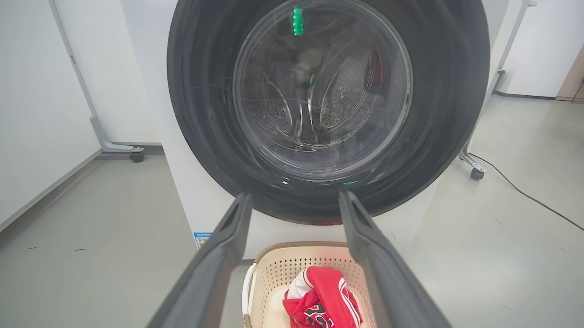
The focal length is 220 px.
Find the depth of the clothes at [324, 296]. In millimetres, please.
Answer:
386 mm or so.
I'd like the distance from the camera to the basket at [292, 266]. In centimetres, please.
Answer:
That's 49 cm.
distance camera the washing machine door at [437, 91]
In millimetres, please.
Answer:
308 mm or so.
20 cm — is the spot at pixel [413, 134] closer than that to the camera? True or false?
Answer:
false
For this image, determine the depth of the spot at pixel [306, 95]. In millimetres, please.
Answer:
It's 398 mm away.
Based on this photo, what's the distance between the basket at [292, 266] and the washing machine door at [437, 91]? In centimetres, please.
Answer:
~43 cm
